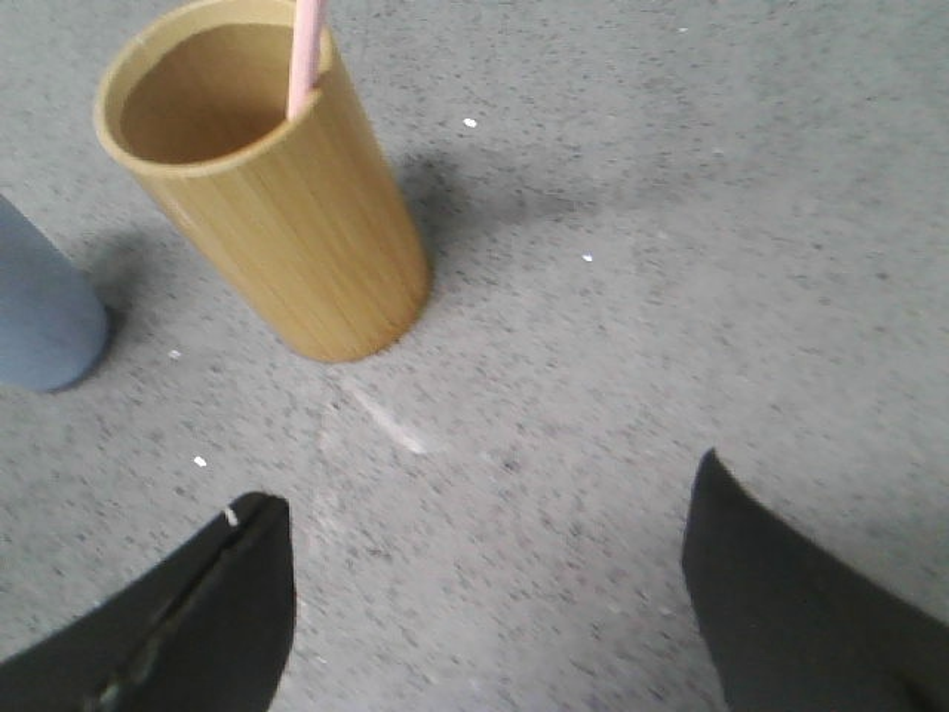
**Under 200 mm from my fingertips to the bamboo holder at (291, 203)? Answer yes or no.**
Yes

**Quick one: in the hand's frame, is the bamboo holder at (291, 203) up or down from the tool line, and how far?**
Up by 28 mm

